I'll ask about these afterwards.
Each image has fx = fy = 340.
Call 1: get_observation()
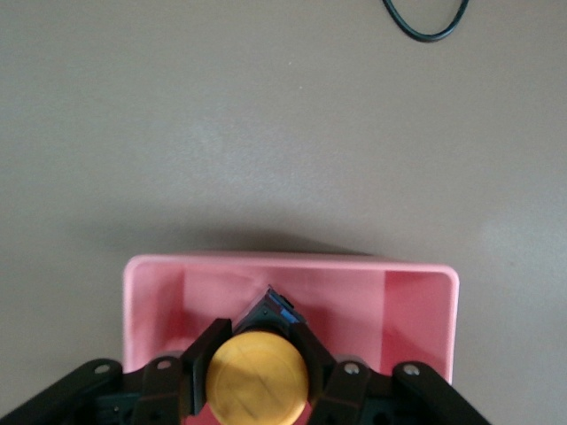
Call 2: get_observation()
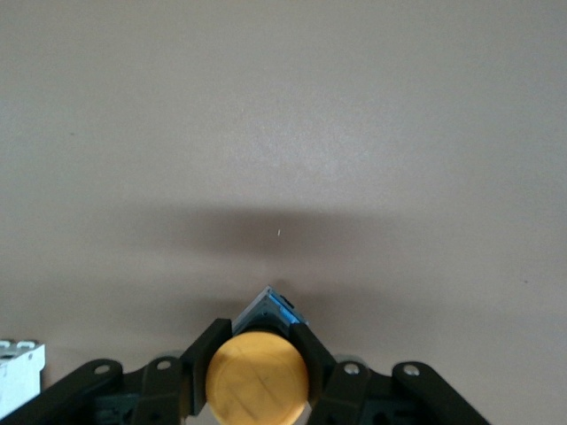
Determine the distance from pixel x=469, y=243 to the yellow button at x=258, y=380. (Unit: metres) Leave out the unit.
0.17
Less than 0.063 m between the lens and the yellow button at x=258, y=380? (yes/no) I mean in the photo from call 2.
no
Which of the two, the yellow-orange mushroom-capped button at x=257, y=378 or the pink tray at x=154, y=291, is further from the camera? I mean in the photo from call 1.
pink tray
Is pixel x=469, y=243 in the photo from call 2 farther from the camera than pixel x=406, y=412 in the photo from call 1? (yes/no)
yes
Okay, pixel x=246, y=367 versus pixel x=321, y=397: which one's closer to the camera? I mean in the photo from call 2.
pixel x=321, y=397
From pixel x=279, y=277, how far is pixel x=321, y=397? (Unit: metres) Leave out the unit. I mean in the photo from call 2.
0.14
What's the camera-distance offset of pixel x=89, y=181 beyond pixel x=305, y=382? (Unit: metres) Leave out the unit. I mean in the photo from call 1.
0.10
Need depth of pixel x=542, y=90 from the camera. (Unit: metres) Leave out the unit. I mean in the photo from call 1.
0.22
